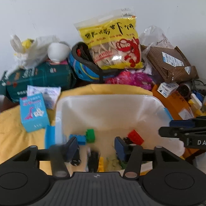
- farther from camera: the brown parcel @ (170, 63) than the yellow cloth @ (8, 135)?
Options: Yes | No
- Yes
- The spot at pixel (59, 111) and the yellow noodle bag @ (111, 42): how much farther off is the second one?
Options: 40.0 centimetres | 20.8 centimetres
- 20.8 centimetres
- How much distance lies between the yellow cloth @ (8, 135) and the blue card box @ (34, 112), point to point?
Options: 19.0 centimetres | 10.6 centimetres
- 10.6 centimetres
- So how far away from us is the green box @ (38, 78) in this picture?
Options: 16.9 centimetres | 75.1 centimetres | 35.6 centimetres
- 35.6 centimetres
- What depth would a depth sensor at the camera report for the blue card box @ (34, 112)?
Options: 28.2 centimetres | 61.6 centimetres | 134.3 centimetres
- 28.2 centimetres
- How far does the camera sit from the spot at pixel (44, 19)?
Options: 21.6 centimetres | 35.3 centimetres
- 35.3 centimetres
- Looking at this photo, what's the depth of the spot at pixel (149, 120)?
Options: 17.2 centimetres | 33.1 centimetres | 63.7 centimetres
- 33.1 centimetres
